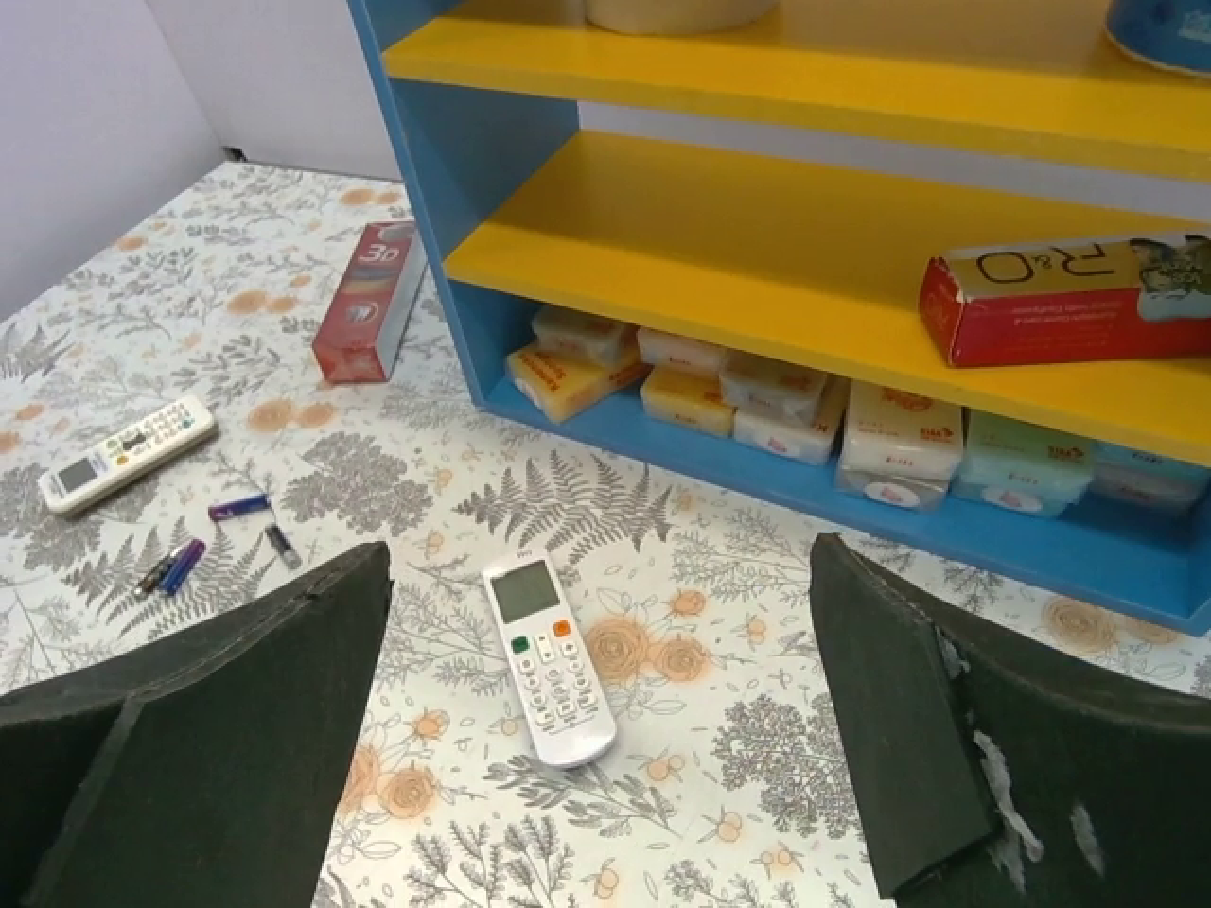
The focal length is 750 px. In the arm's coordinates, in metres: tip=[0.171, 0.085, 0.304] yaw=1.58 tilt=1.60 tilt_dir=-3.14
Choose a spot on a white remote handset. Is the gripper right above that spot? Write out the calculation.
White remote handset: at (570, 717)
Going straight down, the gripper lands at: (662, 889)
Error right in the image ≈ -0.046 m
Error up in the image ≈ 0.081 m
Image right, in the arm's axes = (cos(yaw), sin(yaw)) = (cos(1.58), sin(1.58)) = (-0.009, 1.000)
Image up, in the arm's axes = (-sin(yaw), cos(yaw)) = (-1.000, -0.009)
Move = error right · image right + error up · image up = -0.046 · (-0.009, 1.000) + 0.081 · (-1.000, -0.009) = (-0.081, -0.047) m
Target = tip + move = (0.171, 0.085) + (-0.081, -0.047) = (0.090, 0.038) m
Distance to move = √((-0.081)² + (-0.047)²) = 0.094 m
Lined up (within 0.02 m)? 0.094 ≥ 0.02, so no
